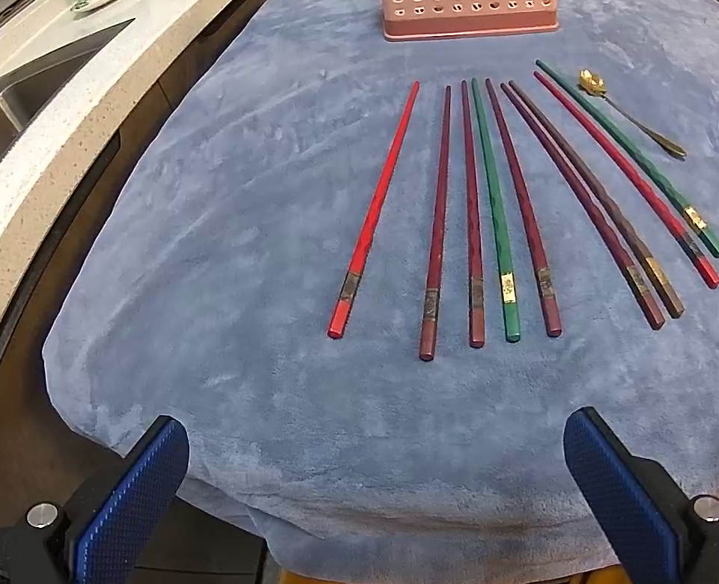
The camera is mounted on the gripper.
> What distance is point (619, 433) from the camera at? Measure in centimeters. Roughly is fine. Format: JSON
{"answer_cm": 19}
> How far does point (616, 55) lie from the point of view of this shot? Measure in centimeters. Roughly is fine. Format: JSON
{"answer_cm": 35}
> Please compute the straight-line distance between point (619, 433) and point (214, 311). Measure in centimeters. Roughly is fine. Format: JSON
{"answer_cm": 23}
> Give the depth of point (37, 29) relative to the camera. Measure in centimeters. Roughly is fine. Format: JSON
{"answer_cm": 73}
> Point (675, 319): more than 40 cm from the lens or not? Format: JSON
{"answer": false}
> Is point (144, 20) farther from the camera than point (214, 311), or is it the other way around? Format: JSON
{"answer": "point (144, 20)"}
